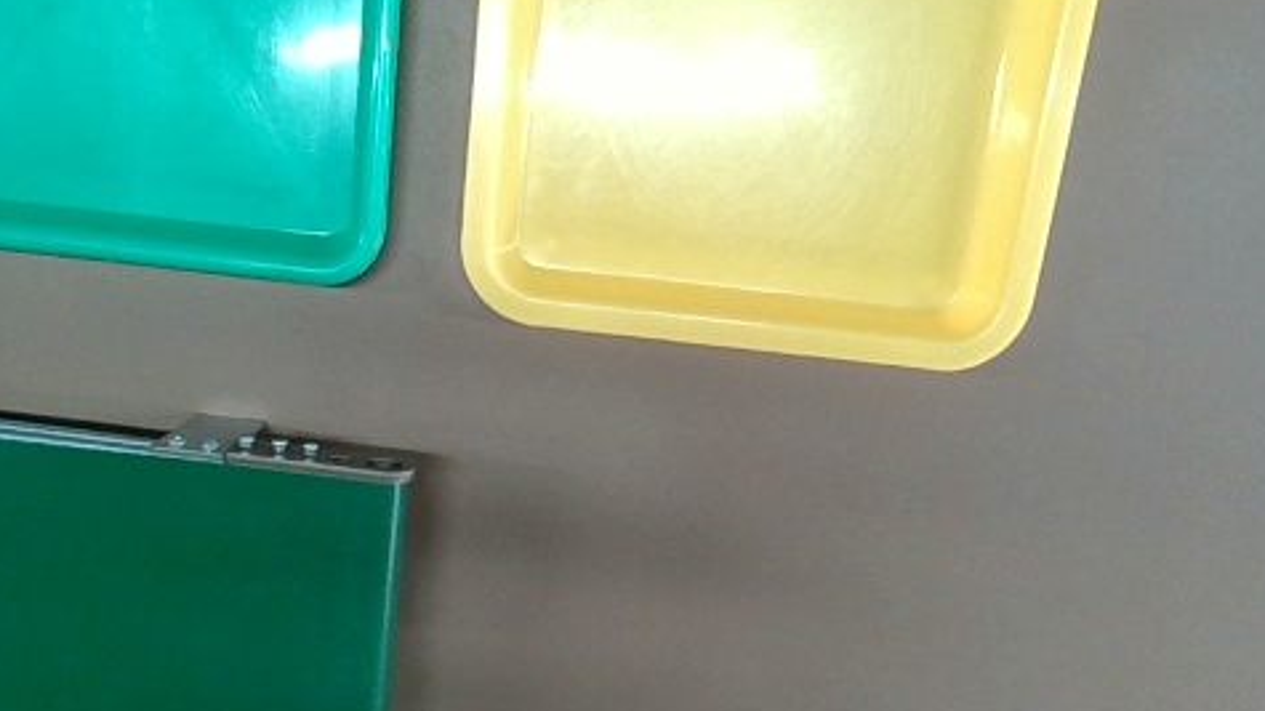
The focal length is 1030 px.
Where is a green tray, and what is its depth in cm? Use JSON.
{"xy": [121, 33], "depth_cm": 47.5}
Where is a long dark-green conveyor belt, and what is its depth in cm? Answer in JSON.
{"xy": [14, 581], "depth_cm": 46.9}
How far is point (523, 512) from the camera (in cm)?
53.2
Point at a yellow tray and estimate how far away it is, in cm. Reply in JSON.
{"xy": [784, 57], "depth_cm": 47.4}
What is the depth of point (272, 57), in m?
0.477
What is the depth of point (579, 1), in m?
0.470
